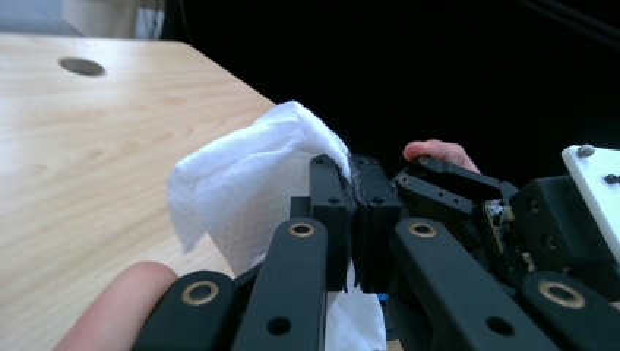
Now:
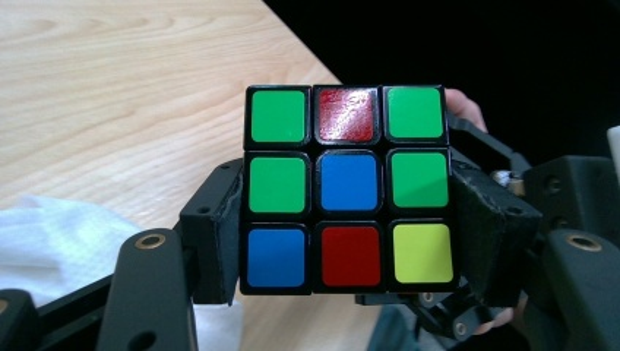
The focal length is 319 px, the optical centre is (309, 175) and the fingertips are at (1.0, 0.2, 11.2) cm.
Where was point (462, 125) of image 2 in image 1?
[446, 167]
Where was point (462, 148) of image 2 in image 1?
[450, 186]
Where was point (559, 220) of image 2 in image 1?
[546, 236]
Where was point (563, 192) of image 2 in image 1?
[542, 211]
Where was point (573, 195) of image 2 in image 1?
[550, 212]
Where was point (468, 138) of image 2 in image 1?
[455, 177]
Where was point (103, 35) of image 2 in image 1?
[137, 153]
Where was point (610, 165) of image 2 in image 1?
[572, 182]
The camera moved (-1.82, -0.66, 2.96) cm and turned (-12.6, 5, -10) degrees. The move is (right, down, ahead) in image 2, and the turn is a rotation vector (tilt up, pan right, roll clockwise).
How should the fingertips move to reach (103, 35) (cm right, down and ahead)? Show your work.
Same point in image 1: (137, 153)
Lens distortion: small
Corrected for the turn = (137, 153) rotated by (12.6, -5, 10) degrees = (102, 41)
Disparity in y = 41 − 35 = 6 px, too small to triangulate
Estimated depth ≈ 26.7 cm
Right of the camera ≈ -17.5 cm
Down from the camera ≈ -11.9 cm
Offset = (right, down, depth) − fingertips = (-17.5, -11.9, 26.7) − (1.0, 0.2, 11.2) = (-18.5, -12.1, 15.5) cm
Would closing now pinch that exact spot? no
